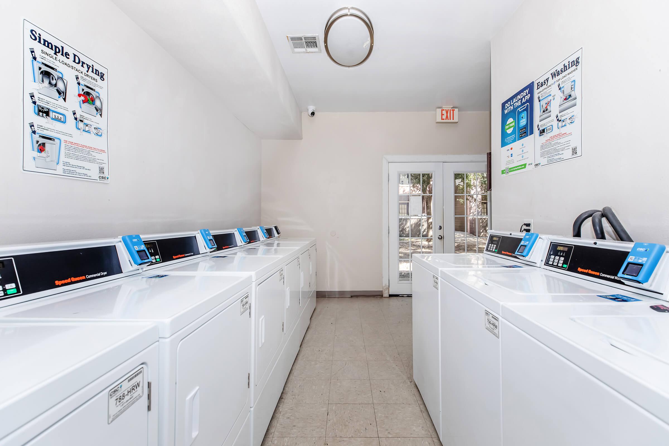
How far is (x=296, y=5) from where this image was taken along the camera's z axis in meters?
1.90

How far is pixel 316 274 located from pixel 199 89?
2.51 metres

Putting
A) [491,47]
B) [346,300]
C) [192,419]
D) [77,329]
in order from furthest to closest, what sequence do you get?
[346,300], [491,47], [192,419], [77,329]

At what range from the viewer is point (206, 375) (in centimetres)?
79

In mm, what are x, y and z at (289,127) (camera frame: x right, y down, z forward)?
(-568, -1193, 3381)

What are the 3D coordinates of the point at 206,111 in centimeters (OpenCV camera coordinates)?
(-109, -95, 229)

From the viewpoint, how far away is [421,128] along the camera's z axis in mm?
3809

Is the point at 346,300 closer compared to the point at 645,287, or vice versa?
the point at 645,287

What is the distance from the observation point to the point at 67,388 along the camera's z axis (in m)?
0.40

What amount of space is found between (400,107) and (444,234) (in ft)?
6.07

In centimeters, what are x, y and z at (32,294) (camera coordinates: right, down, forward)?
(-85, 20, 76)

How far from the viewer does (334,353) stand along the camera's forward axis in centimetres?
229

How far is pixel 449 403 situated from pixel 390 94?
3.15 m

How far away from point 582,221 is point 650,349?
3.05 ft

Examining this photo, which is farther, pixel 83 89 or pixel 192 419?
pixel 83 89

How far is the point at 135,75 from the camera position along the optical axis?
1528mm

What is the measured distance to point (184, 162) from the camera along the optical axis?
6.54ft

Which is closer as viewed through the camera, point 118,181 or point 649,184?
point 649,184

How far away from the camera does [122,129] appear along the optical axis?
144cm

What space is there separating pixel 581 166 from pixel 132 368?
195 centimetres

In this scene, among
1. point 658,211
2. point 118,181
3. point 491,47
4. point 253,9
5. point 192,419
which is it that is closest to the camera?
point 192,419

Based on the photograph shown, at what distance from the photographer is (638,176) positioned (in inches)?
44.3

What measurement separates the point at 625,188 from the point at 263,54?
229cm
